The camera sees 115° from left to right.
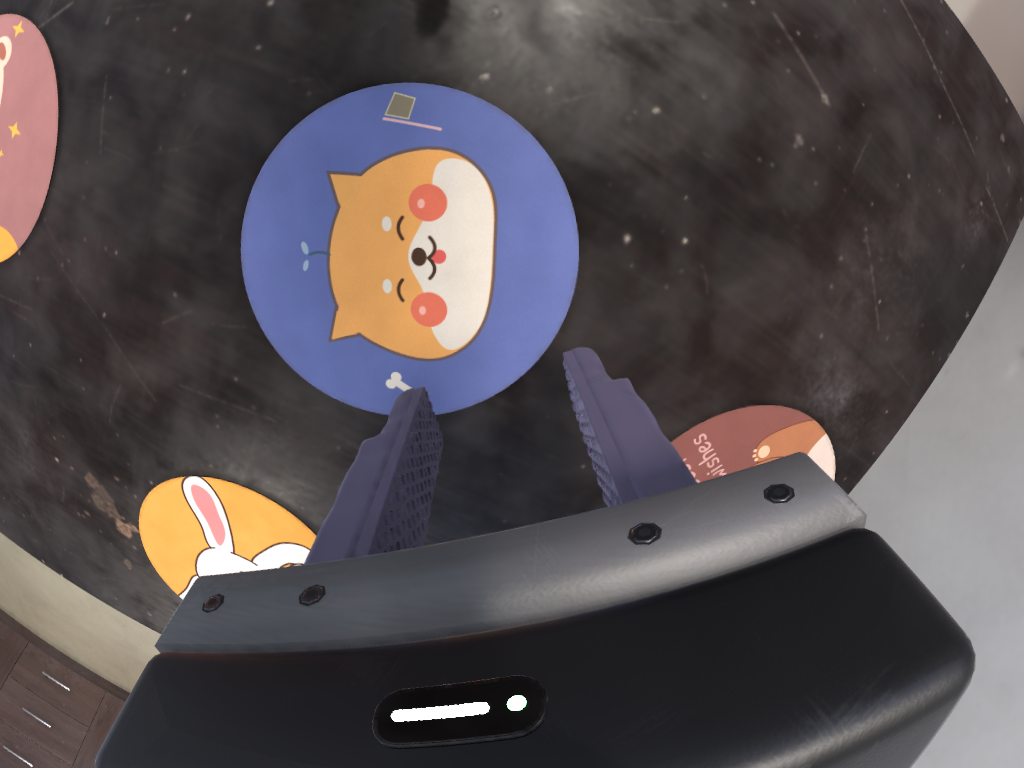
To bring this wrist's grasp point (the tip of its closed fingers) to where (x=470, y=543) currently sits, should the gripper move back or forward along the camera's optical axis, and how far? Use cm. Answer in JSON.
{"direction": "back", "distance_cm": 11.2}

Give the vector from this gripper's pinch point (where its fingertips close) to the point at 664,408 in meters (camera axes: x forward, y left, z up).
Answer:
(0.077, -0.085, -0.008)

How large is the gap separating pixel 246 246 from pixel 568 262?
0.15 metres

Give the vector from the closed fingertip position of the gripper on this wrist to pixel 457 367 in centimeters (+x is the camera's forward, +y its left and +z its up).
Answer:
(5.8, 2.2, 1.3)

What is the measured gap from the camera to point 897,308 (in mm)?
243

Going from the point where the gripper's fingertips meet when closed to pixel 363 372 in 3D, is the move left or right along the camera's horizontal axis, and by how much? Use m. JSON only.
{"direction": "left", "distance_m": 0.069}

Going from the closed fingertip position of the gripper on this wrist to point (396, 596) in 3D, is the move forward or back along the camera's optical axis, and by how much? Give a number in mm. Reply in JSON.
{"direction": "back", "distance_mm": 120}

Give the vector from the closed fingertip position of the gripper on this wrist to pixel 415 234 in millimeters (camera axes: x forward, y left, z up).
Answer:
(29, 39, 71)

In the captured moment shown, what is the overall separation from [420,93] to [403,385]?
13.7 centimetres

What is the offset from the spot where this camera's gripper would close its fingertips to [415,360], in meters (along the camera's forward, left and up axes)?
(0.055, 0.042, 0.017)

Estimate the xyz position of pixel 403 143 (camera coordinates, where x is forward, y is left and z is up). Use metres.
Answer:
(0.197, 0.046, 0.103)

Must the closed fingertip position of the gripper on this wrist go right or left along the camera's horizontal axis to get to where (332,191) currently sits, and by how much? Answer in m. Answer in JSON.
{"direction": "left", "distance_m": 0.075}

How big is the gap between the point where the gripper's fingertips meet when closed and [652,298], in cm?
9.9

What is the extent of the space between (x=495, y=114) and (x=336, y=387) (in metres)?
0.15

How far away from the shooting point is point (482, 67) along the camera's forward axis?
0.611 feet

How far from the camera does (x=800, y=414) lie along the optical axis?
0.878 feet

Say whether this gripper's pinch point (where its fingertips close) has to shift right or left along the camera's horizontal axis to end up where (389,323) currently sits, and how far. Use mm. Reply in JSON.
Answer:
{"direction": "left", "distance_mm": 53}

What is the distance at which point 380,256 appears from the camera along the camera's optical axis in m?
0.22

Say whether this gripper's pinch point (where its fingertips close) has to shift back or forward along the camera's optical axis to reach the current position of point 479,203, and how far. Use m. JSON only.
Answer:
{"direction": "forward", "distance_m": 0.025}

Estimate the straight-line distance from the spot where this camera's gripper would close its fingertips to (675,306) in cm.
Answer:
10.8
